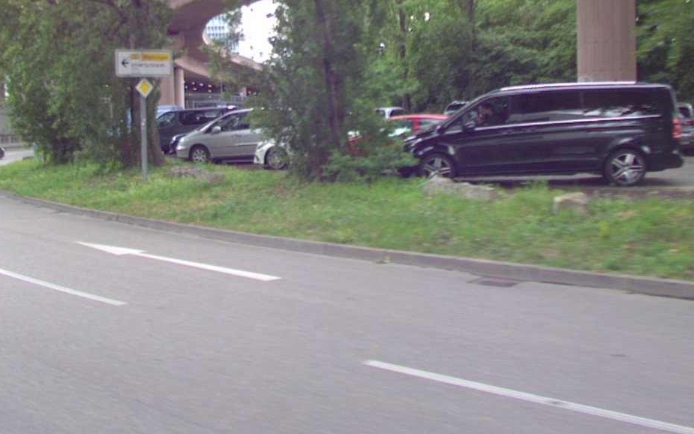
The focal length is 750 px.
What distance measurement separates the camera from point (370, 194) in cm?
1361

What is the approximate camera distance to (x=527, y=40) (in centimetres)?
4418

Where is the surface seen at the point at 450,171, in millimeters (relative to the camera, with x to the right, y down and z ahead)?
(1993, -875, 14785)

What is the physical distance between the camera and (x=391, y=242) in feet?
33.6

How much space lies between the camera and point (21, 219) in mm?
15170

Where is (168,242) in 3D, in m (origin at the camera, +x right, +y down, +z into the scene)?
(-2.78, 0.38, 11.53)

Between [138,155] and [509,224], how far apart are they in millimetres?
13880

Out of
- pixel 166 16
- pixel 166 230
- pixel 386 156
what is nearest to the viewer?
pixel 166 230

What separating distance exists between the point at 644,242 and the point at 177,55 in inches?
598

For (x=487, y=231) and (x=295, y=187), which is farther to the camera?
(x=295, y=187)

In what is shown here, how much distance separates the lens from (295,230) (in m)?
11.4

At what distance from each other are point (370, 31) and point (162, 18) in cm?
819

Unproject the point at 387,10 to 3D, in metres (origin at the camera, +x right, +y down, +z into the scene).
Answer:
(0.76, -3.79, 14.00)

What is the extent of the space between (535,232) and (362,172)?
4.97m

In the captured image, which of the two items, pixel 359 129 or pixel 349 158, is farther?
pixel 359 129

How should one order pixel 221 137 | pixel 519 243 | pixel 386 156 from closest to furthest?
pixel 519 243 < pixel 386 156 < pixel 221 137

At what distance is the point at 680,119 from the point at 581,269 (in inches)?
273

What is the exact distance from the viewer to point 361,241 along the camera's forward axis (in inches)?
409

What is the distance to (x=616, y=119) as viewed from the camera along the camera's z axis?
559 inches

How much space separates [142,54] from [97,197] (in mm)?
4144

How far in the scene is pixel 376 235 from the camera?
1057cm

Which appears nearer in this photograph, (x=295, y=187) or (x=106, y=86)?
(x=295, y=187)

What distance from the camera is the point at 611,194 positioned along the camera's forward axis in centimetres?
1377
